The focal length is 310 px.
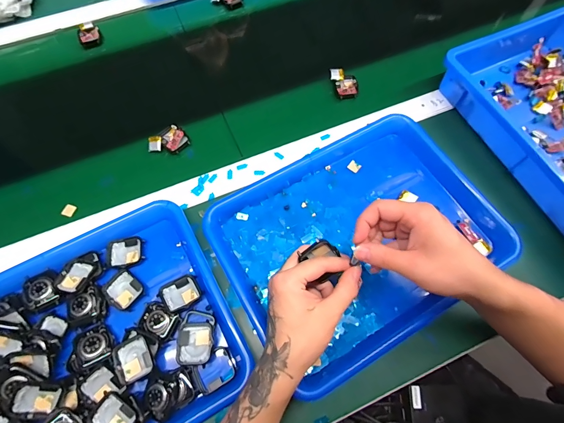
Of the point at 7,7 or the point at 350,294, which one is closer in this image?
the point at 350,294

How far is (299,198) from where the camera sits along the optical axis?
426mm

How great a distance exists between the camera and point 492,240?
402 millimetres

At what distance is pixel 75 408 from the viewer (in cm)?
31.7

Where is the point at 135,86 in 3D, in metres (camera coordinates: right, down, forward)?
(-0.437, -0.372, 0.930)

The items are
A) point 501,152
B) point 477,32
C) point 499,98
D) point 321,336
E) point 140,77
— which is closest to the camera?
point 321,336

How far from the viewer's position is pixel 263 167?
450 mm

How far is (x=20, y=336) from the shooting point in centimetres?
33.7

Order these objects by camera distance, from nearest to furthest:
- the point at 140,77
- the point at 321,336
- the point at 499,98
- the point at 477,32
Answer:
the point at 321,336, the point at 499,98, the point at 140,77, the point at 477,32

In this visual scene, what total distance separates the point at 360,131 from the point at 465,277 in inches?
10.26

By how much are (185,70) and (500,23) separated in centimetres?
112.0

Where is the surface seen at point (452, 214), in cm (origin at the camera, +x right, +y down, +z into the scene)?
(22.8, 0.4, 41.8)

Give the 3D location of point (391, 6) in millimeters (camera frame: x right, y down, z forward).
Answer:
(423, -786, 1200)

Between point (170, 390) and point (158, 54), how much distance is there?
3.033 feet

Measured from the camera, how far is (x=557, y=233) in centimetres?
40.8

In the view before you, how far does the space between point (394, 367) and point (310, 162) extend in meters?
0.278

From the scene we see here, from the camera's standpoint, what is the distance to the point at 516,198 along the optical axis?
0.437 meters

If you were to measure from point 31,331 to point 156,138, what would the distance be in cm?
28.1

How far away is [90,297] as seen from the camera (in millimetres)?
359

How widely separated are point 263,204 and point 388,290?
0.192 metres

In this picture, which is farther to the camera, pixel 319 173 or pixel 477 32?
pixel 477 32

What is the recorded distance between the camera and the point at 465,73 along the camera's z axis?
434 millimetres

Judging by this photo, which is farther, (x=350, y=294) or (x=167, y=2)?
(x=167, y=2)
